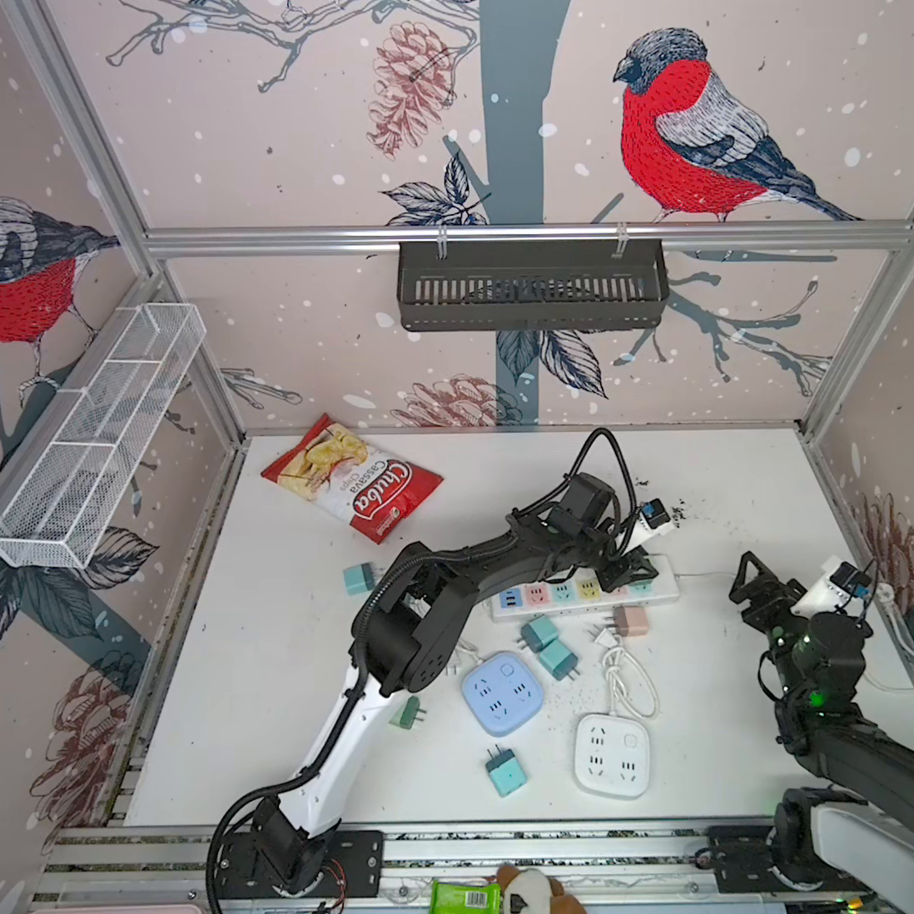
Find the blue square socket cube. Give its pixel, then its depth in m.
(504, 696), 0.856 m
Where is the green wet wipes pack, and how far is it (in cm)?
(456, 907), 70.9 cm
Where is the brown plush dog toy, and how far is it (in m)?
(535, 909), 0.689 m
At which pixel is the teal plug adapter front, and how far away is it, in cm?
(506, 773), 80.1 cm
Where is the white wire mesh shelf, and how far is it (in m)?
(47, 525), 0.704 m
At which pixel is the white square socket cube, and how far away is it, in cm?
(613, 751), 80.7 cm
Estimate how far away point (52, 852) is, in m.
0.767
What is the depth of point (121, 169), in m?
0.874
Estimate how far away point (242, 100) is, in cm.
84.9
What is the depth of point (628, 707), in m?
0.865
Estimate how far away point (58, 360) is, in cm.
80.2
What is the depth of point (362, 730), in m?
0.617
